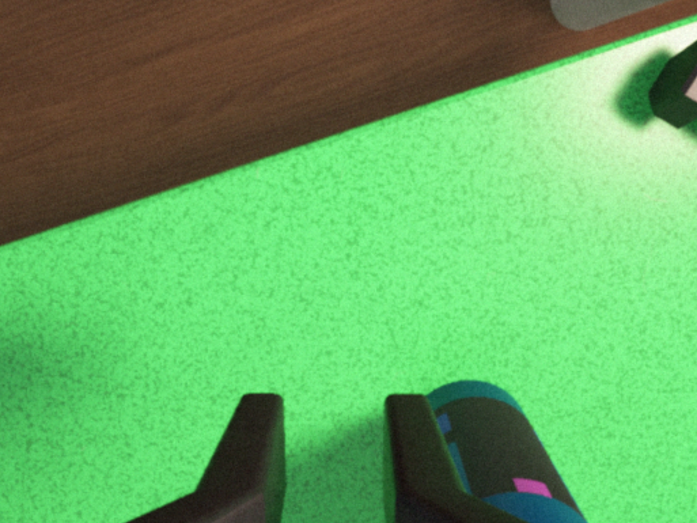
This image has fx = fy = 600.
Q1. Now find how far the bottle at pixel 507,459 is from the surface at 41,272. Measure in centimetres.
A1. Just about 18.2 centimetres.

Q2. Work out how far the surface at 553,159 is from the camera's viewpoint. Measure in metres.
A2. 0.219 metres from the camera.

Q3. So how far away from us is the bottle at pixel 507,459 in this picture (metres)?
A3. 0.185 metres, roughly.

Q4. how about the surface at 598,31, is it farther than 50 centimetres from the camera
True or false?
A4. true

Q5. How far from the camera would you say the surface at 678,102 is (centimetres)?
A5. 19.4 centimetres.

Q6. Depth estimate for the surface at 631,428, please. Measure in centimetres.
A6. About 24.5 centimetres.

